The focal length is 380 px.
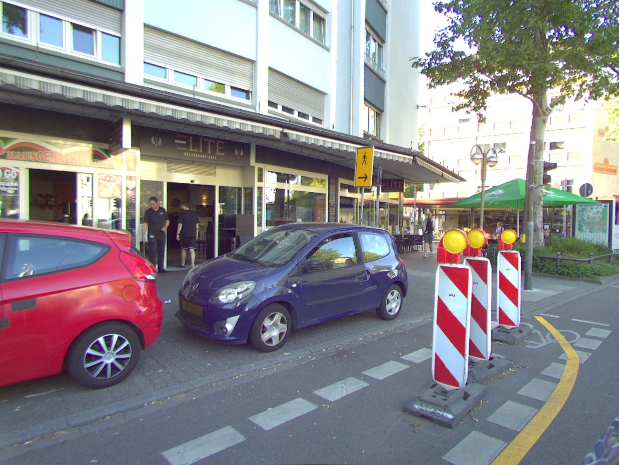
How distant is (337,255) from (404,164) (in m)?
10.3

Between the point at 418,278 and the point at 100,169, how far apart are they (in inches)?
315

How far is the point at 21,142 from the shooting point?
769cm

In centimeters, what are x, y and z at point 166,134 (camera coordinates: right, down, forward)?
(-350, -230, 948)

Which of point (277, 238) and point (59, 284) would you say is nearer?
point (59, 284)

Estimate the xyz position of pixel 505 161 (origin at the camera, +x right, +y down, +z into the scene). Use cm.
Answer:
(1637, -565, 3152)

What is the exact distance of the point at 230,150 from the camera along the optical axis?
1059cm

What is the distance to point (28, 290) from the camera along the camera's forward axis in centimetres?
311

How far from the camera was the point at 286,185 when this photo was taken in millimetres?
12101

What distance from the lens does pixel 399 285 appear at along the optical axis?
6175mm

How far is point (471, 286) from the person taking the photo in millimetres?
9086

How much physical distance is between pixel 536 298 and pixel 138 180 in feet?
31.2

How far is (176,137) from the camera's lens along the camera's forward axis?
9.63m

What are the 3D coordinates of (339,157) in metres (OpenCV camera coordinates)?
(1.06, -2.54, 13.48)

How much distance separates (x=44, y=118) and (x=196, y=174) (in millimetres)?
3707

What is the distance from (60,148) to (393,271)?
23.7ft

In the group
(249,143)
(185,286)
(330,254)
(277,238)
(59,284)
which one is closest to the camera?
(59,284)

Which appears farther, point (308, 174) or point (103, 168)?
point (308, 174)

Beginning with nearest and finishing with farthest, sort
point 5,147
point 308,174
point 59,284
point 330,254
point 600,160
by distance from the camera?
point 59,284 → point 330,254 → point 5,147 → point 308,174 → point 600,160

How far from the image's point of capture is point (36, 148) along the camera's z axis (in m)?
7.81

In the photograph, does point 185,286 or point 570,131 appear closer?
point 185,286

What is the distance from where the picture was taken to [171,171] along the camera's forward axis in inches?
406

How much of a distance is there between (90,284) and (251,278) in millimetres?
1647
